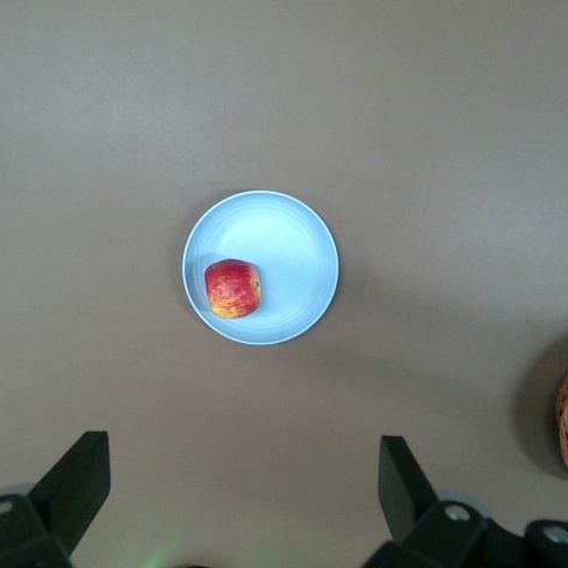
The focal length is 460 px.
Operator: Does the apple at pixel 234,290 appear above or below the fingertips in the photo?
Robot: The apple at pixel 234,290 appears above the fingertips in the photo.
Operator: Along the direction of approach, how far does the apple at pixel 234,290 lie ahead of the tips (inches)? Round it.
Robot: The approach depth from the fingertips to the apple at pixel 234,290 is about 15 in.
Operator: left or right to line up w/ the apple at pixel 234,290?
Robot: Aligning the TCP with the apple at pixel 234,290 requires a shift to the left.
